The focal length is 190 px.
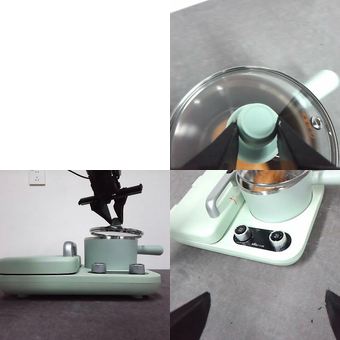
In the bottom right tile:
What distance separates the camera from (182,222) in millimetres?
453

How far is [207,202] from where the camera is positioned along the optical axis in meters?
0.411

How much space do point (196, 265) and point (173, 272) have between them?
0.066m

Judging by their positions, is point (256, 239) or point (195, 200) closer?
point (256, 239)

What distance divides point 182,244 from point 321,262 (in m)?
0.381

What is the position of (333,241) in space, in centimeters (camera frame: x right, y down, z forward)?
(17.2, -2.9, 40.2)

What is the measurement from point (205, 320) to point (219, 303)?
296mm

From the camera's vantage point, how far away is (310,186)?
0.380m

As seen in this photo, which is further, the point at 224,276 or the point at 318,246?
the point at 224,276

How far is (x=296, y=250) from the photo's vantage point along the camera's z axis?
35.6cm

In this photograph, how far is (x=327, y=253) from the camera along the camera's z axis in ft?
1.283

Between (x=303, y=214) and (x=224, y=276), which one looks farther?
(x=224, y=276)

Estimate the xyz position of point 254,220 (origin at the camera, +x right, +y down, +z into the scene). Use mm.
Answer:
(-2, -80, 434)

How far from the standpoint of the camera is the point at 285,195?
34.9 centimetres

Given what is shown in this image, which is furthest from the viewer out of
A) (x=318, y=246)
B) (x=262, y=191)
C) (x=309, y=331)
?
(x=318, y=246)

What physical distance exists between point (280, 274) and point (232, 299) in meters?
0.115

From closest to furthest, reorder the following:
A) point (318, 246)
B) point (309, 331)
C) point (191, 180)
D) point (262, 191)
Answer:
point (309, 331) < point (262, 191) < point (318, 246) < point (191, 180)

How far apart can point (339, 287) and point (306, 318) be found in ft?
0.282

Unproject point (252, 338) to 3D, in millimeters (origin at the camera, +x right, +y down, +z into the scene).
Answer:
(-3, 152, 344)

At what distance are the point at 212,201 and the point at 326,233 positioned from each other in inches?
10.35

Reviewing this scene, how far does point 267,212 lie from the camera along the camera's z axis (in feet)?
1.269

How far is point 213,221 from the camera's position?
1.382 ft

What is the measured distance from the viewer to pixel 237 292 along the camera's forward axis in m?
0.407
